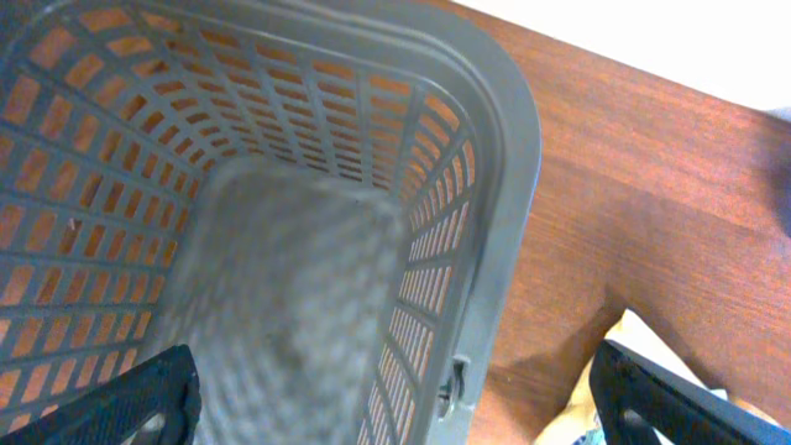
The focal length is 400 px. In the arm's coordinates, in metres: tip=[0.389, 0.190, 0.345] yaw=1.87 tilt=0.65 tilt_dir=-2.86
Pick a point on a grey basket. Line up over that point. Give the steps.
Grey basket: at (325, 125)
Where the gripper would land: (390, 316)
Gap right in the picture ≈ -0.053 m
Gap up in the picture ≈ 0.148 m
Picture right, in the arm's axes = (cos(yaw), sin(yaw)) = (cos(1.87), sin(1.87)) = (-0.295, 0.956)
Picture up, in the arm's axes = (-sin(yaw), cos(yaw)) = (-0.956, -0.295)
Move = gap right × picture right + gap up × picture up = -0.053 × (-0.295, 0.956) + 0.148 × (-0.956, -0.295) = (-0.126, -0.094) m
Target = tip + move = (0.389, 0.190) + (-0.126, -0.094) = (0.263, 0.096) m
Length of the move = √((-0.126)² + (-0.094)²) = 0.157 m
Lined up to begin with (within 0.02 m)? 0.157 ≥ 0.02, so no
